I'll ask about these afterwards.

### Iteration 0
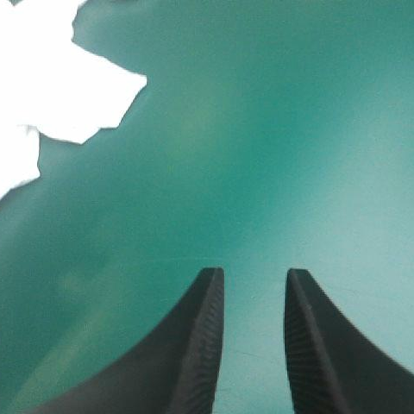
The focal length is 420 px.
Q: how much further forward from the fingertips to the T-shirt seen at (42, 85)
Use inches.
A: 13.2 in

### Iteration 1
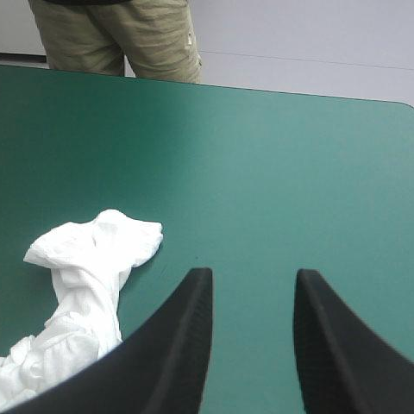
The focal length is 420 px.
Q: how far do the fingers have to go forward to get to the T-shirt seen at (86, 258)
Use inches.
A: 11.7 in
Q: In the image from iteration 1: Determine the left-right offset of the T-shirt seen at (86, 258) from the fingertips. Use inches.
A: Left 6.9 in
